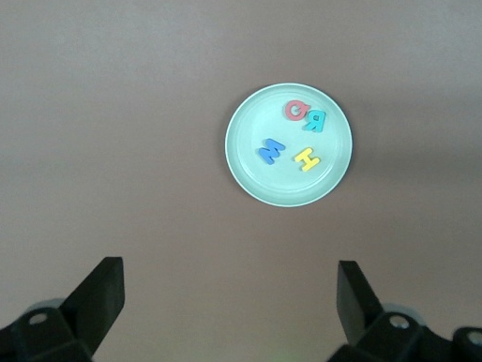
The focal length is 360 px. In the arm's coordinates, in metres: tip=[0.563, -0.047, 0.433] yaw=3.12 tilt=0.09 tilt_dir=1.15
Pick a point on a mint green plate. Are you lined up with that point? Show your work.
Mint green plate: pixel (281, 184)
Going straight down, the gripper lands at: (257, 134)
Gap right in the picture ≈ 0.040 m
Gap up in the picture ≈ -0.084 m
Picture right, in the arm's axes = (cos(yaw), sin(yaw)) = (cos(3.12), sin(3.12)) = (-1.000, 0.022)
Picture up, in the arm's axes = (-sin(yaw), cos(yaw)) = (-0.022, -1.000)
Move = gap right × picture right + gap up × picture up = 0.040 × (-1.000, 0.022) + (-0.084) × (-0.022, -1.000) = (-0.038, 0.085) m
Goal = tip + move = (0.563, -0.047) + (-0.038, 0.085) = (0.525, 0.038) m
Distance to move = √((-0.038)² + 0.085²) = 0.093 m
Lined up (within 0.02 m)? 0.093 ≥ 0.02, so no
